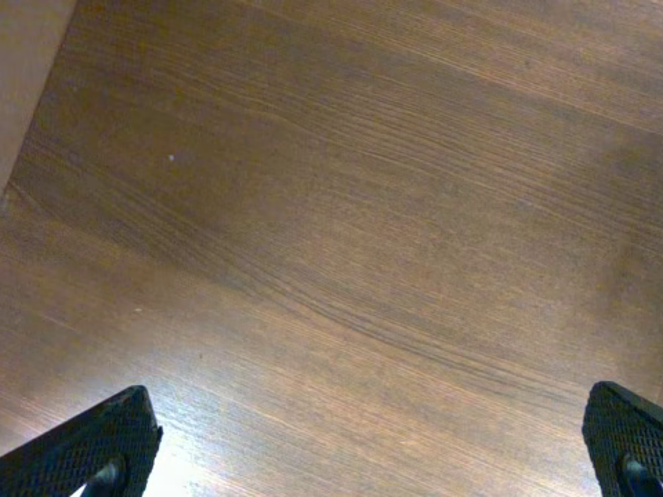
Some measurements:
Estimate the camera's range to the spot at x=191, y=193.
Around 18.6 inches.

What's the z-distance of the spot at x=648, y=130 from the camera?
Around 15.0 inches.

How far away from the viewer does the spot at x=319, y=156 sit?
Around 17.6 inches.

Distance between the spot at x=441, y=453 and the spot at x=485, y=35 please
Around 15.7 inches.

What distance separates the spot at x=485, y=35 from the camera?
Around 16.5 inches.

